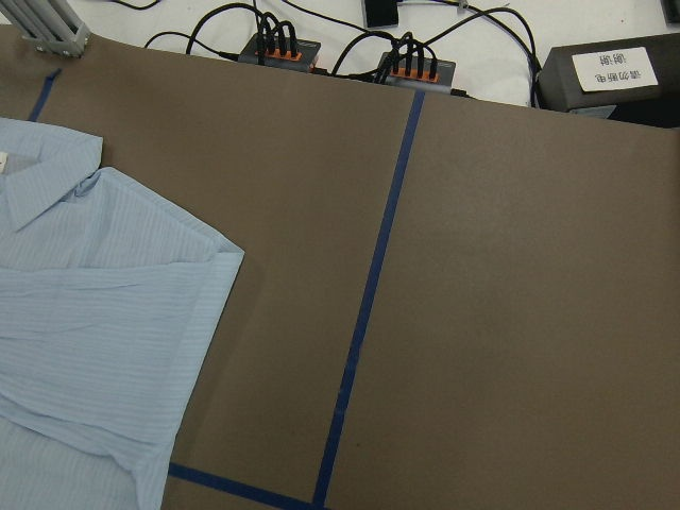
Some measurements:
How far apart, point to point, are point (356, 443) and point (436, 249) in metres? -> 0.182 metres
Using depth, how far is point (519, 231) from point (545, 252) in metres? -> 0.030 metres
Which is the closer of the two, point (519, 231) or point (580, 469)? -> point (580, 469)
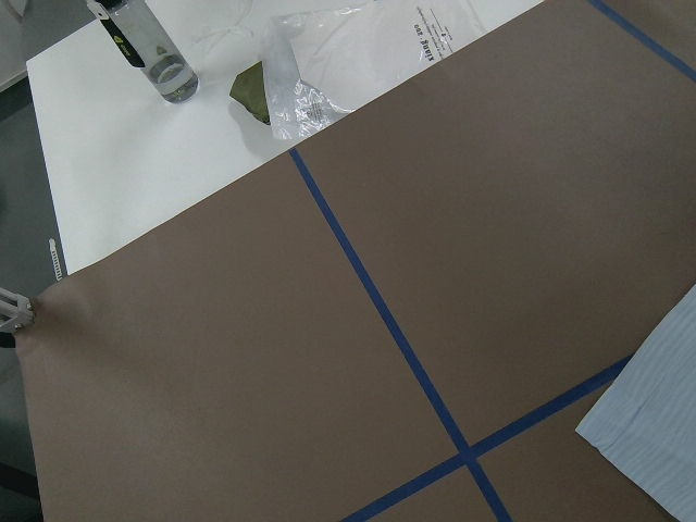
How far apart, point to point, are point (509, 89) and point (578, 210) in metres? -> 0.172 metres
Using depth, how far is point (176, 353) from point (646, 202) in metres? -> 0.495 metres
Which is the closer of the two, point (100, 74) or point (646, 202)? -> point (646, 202)
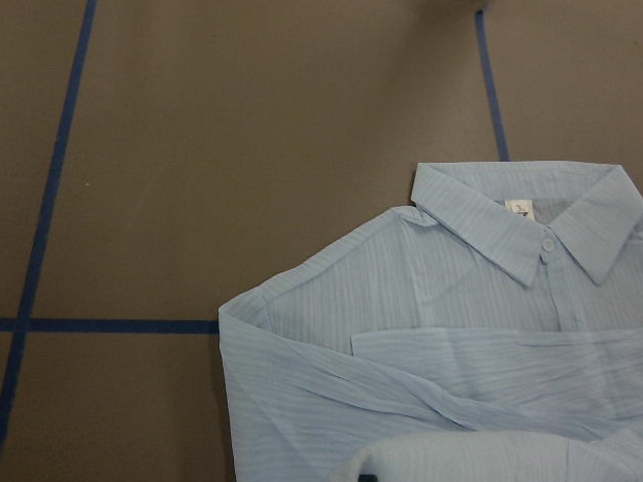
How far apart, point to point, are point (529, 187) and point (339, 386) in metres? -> 0.253 metres
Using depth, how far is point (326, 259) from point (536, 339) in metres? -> 0.180 metres
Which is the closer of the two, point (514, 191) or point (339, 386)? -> point (339, 386)
